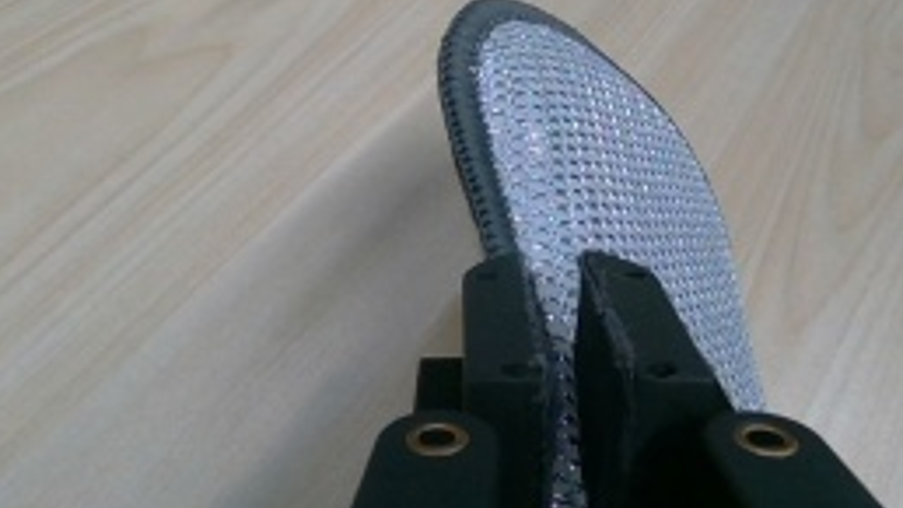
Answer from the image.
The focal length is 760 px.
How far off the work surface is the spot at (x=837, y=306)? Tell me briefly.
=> Measured up from the work surface, the spot at (x=837, y=306) is at 0.0 centimetres.
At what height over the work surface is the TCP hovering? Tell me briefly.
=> The tool tip's height over the work surface is 5.6 centimetres.
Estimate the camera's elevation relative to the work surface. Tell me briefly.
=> The camera is 15.2 centimetres above the work surface.
